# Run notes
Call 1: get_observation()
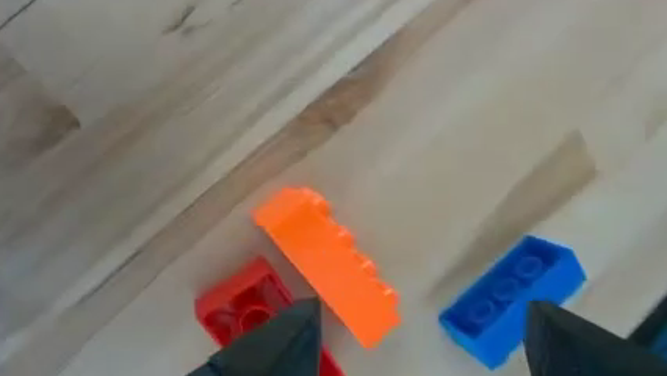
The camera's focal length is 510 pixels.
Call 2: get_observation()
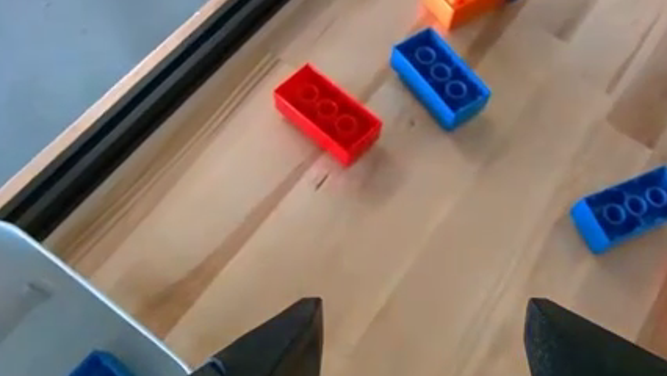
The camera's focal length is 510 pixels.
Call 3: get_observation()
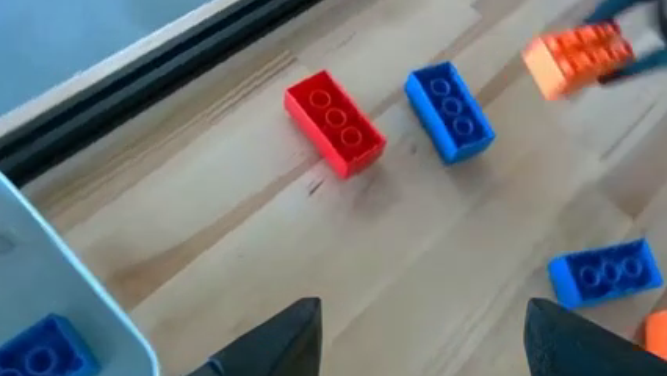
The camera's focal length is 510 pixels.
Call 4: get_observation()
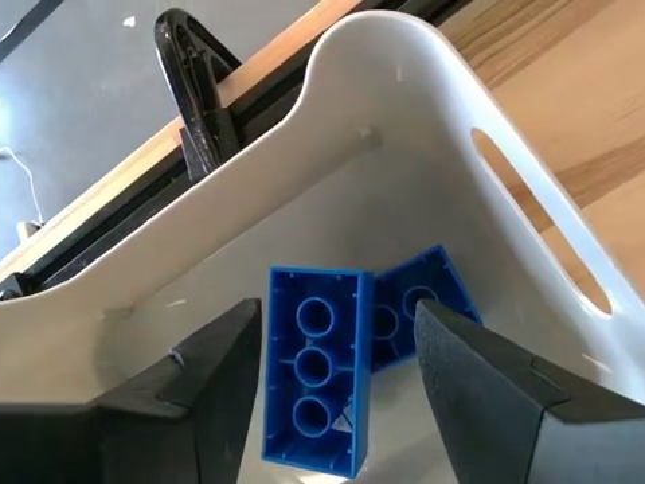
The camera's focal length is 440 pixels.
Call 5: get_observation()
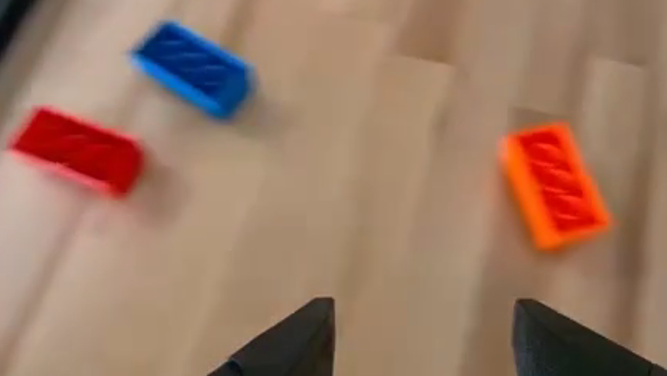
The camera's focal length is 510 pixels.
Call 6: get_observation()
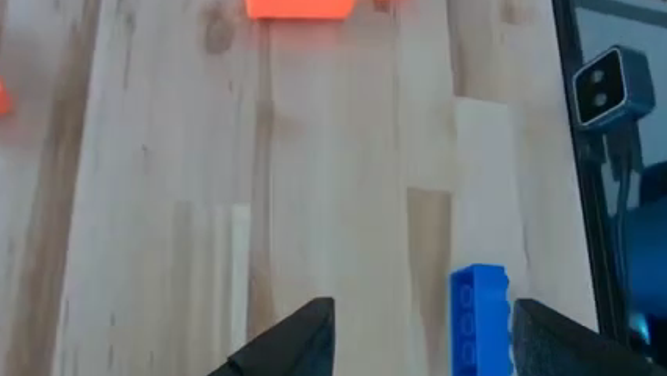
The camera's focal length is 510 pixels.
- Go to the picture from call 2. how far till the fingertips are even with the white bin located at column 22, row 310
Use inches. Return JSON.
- {"estimate_in": 5.8}
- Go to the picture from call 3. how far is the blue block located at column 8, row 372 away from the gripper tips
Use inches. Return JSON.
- {"estimate_in": 8.8}
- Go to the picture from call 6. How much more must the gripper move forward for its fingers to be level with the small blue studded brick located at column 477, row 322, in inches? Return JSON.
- {"estimate_in": 5.9}
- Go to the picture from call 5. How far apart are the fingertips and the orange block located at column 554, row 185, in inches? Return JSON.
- {"estimate_in": 7.3}
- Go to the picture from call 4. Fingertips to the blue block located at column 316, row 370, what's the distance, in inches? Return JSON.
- {"estimate_in": 1.6}
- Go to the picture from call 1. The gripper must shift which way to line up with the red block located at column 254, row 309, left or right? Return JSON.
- {"estimate": "left"}
